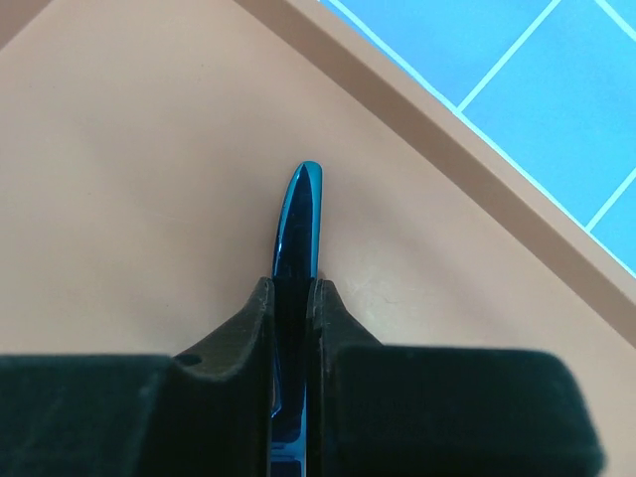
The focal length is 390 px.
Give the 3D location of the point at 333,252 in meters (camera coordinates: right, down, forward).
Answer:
(0.006, 0.004, 0.157)

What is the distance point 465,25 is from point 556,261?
0.114m

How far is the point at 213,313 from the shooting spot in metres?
0.153

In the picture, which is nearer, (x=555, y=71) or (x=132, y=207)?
(x=132, y=207)

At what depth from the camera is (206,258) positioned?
15.4 cm

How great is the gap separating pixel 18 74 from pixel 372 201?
149 millimetres

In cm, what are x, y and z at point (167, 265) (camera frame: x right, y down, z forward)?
(-5.9, 0.9, 15.3)

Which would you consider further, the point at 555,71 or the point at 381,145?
the point at 555,71

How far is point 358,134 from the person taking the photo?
0.159m

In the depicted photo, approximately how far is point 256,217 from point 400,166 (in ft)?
0.203

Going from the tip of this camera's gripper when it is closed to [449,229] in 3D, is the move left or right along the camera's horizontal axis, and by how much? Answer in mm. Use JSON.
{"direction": "right", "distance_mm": 61}

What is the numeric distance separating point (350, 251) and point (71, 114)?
12.4 centimetres

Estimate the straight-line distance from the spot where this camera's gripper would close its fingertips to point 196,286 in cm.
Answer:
4.0

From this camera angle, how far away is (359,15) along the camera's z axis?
17.6 cm

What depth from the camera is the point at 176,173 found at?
0.508ft

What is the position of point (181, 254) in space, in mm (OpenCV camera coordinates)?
(-54, 5, 154)

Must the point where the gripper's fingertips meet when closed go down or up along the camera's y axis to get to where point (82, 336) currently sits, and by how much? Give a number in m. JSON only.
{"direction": "down", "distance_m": 0.020}

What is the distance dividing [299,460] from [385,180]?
4.40 inches

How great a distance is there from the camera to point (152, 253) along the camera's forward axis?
0.502 ft

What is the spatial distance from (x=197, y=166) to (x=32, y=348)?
95 millimetres

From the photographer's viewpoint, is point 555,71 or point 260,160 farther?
point 555,71

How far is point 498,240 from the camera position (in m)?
0.160

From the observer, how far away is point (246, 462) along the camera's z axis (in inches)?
2.70

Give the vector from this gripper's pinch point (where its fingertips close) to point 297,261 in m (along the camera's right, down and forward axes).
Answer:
(0.000, -0.009, 0.000)

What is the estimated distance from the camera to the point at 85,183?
6.01 inches
